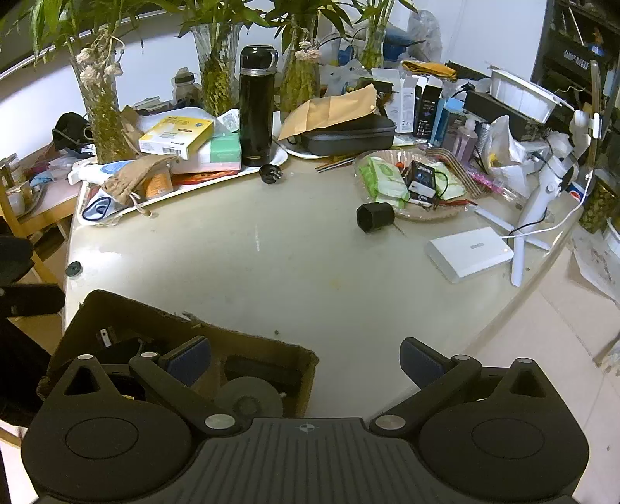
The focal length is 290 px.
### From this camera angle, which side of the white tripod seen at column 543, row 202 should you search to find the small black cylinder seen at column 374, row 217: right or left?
Left

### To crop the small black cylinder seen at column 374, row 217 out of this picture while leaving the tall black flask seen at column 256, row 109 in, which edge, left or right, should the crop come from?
Right

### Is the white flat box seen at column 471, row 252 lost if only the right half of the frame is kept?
No

